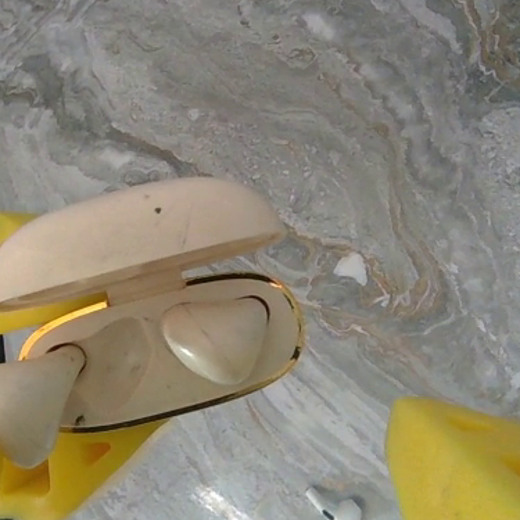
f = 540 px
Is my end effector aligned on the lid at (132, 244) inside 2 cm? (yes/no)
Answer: No
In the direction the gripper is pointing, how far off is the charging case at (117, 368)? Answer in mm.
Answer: 7 mm
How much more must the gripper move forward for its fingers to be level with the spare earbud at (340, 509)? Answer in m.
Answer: 0.131 m
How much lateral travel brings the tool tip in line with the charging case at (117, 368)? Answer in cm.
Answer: 1.4 cm left
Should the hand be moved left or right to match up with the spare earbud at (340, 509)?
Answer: Right
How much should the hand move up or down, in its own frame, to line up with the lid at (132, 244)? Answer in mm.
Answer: 32 mm up
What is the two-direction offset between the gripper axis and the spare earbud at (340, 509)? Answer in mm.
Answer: 82 mm right, 204 mm down
